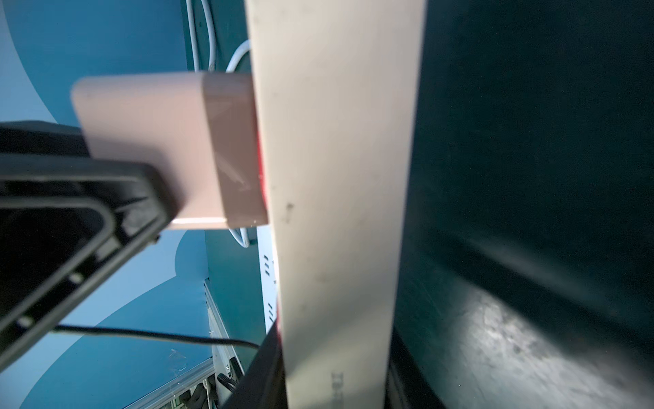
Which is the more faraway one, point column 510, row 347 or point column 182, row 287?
Point column 182, row 287 is the more distant one.

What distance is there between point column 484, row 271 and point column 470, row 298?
~0.5in

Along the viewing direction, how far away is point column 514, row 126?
That's 3.0in.

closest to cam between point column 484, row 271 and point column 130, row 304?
Point column 484, row 271 is closer.

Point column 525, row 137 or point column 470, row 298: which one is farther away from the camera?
I think point column 470, row 298.

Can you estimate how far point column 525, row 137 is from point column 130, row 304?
approx 28.2in

